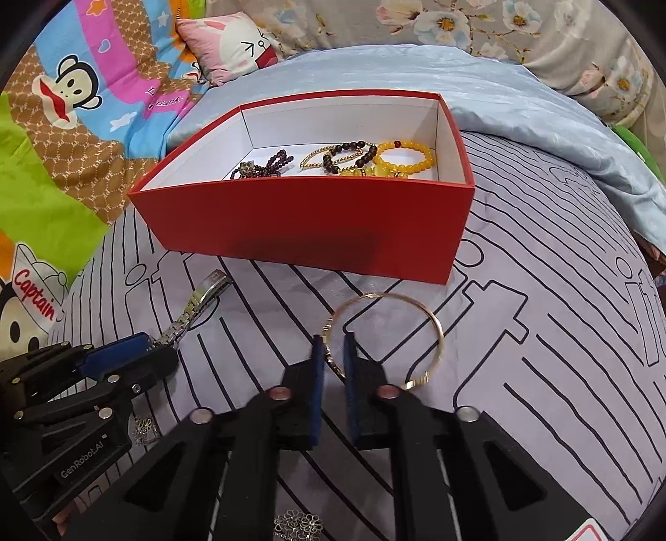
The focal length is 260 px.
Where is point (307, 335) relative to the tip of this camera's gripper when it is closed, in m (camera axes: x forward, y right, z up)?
(0.005, -0.015, 0.007)

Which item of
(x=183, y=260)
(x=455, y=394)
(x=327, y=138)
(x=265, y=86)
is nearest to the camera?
(x=455, y=394)

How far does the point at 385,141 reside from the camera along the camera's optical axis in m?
0.25

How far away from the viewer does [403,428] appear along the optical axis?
6.1cm

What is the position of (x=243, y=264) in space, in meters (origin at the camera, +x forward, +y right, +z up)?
(0.170, -0.063, 0.010)

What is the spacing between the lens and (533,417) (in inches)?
3.42

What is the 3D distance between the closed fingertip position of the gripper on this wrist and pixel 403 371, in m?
0.04

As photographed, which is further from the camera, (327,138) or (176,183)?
(327,138)

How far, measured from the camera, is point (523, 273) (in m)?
0.14

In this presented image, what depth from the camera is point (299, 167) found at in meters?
0.24

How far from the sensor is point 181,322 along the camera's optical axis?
14.6 centimetres

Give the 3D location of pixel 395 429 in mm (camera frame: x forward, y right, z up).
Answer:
(63, 17, -42)

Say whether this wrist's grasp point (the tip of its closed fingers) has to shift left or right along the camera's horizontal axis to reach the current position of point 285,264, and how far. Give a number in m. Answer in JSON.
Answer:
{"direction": "left", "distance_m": 0.032}

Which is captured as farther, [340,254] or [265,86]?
[265,86]

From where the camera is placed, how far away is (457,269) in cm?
14.5

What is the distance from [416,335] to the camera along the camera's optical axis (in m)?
0.13

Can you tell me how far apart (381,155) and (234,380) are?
9.10 inches

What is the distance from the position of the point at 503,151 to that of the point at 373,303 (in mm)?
257

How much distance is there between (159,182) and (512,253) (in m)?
0.28

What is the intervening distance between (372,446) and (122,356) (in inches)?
5.93

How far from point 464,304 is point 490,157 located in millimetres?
196

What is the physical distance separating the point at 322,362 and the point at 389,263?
0.07 metres

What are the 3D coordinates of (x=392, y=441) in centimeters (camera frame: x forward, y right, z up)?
(6.2, 1.7, -4.6)

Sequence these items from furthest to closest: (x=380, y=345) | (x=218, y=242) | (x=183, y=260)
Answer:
(x=183, y=260), (x=218, y=242), (x=380, y=345)

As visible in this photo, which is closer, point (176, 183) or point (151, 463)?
point (151, 463)

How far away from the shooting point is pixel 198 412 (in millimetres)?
64

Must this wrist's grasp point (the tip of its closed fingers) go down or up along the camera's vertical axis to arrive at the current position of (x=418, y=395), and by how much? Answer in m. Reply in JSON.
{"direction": "down", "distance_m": 0.018}
